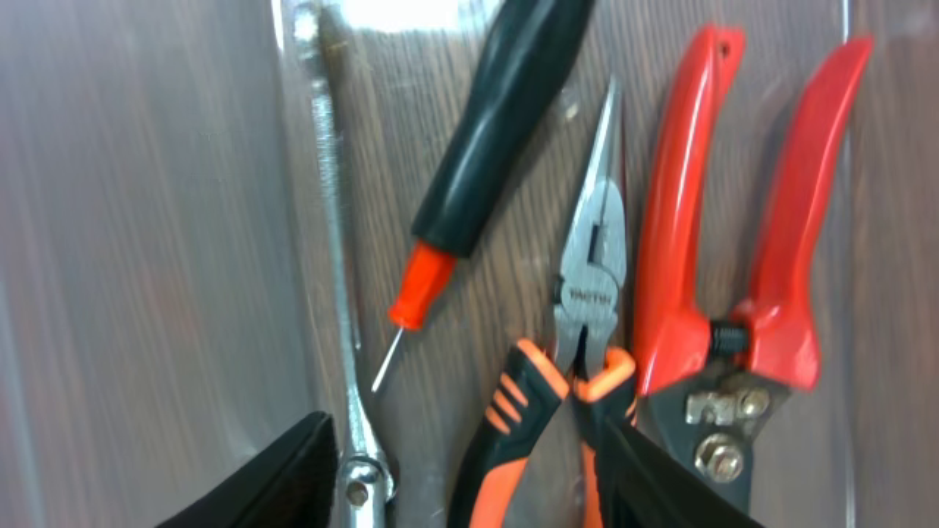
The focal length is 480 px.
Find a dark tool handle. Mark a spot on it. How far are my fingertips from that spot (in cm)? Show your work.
Where the fingertips would meet: pixel (464, 436), depth ≈ 9.5 cm
Dark tool handle: pixel (539, 27), depth ≈ 11.6 cm
Forward = object depth − fingertip depth = 11.6 − 9.5 = 2.1 cm
Right of the fingertips ≈ 1.8 cm
Down from the fingertips ≈ -9.3 cm
Straight-line distance = √(forward² + right² + down²) = √(2.1² + 1.8² + (-9.3)²) = 9.7 cm
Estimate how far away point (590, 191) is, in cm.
12.5
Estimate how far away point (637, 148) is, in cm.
13.7
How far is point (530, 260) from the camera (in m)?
0.140
